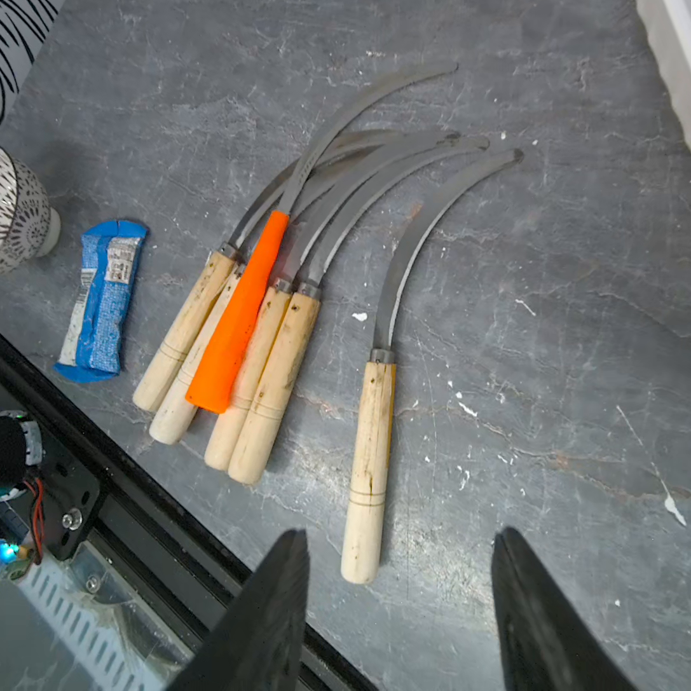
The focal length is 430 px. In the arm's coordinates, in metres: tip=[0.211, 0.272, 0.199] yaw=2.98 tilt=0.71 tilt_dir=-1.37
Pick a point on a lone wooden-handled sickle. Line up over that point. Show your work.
Lone wooden-handled sickle: pixel (370, 444)
Spot straight below the gripper: (489, 454)
Error right in the image ≈ -0.072 m
Error up in the image ≈ 0.006 m
Image right, in the arm's axes = (cos(yaw), sin(yaw)) = (cos(2.98), sin(2.98)) = (-0.987, 0.161)
Image up, in the arm's axes = (-sin(yaw), cos(yaw)) = (-0.161, -0.987)
Move = error right × image right + error up × image up = -0.072 × (-0.987, 0.161) + 0.006 × (-0.161, -0.987) = (0.070, -0.018) m
Goal = tip + move = (0.211, 0.272) + (0.070, -0.018) = (0.281, 0.254) m
Distance to move = √(0.070² + (-0.018)²) = 0.072 m
Already lined up (within 0.02 m)? 0.072 ≥ 0.02, so no
